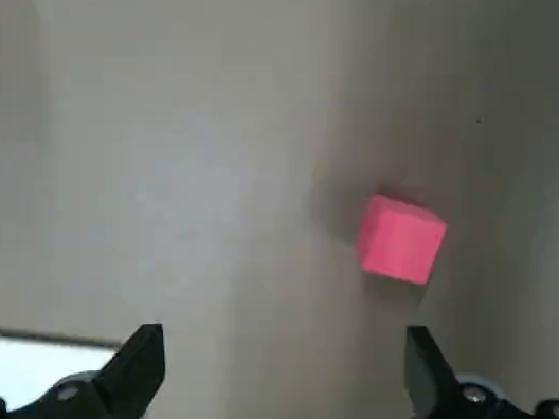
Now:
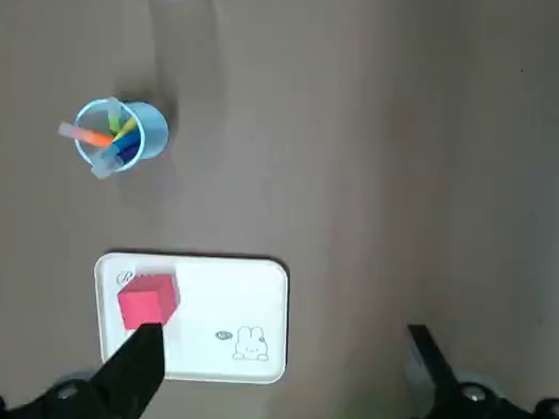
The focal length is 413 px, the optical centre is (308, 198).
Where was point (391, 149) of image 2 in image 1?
[277, 216]
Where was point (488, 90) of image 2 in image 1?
[423, 144]
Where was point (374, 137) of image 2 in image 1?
[253, 196]
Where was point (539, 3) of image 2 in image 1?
[505, 24]
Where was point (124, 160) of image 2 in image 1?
out of view
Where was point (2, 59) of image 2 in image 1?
out of view
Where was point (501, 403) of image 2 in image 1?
on the gripper
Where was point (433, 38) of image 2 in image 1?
[346, 61]
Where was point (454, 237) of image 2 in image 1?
[363, 342]
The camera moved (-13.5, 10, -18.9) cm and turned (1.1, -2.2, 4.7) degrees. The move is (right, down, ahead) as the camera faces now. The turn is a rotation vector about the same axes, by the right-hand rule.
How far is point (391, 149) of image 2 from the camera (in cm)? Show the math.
In image 1: (277, 216)
Lens distortion: small
With the camera's turn undone = (277, 216) rotated by (-1.1, 2.2, -4.7) degrees = (295, 226)
Disparity in x = 295 - 391 = -96 px
Pixels from centre = 295 - 308 = -13 px
Depth = (focal length · move right - pixels from centre · move ahead) / disparity = (413 · (-13.5) - (-13) · (-18.9)) / (-96) = (-5575.5 - 245.7) / (-96) = -5821.2 / (-96) = 60.6 cm
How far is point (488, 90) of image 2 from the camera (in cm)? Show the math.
In image 1: (423, 144)
Lens distortion: small
With the camera's turn undone = (423, 144) rotated by (-1.1, 2.2, -4.7) degrees = (435, 142)
Disparity in x = 435 - 488 = -53 px
Pixels from centre = 435 - 308 = 127 px
Depth = (focal length · move right - pixels from centre · move ahead) / disparity = (413 · (-13.5) - 127 · (-18.9)) / (-53) = (-5575.5 - (-2400.3)) / (-53) = -3175.2 / (-53) = 59.9 cm
